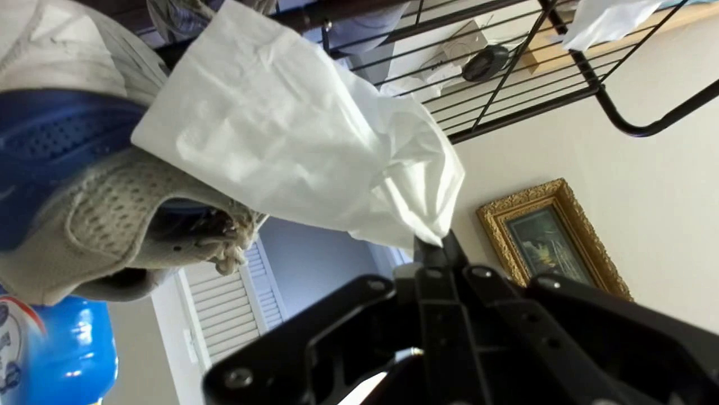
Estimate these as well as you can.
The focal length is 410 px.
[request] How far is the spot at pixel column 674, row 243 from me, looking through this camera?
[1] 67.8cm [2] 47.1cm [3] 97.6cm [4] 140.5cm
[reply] 4
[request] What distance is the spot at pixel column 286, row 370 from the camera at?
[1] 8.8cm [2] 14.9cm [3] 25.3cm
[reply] 1
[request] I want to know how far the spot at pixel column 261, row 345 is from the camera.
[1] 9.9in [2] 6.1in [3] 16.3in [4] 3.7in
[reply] 4
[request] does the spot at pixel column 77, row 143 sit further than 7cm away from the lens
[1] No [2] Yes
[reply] 2
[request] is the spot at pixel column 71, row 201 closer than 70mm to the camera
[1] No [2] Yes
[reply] 1
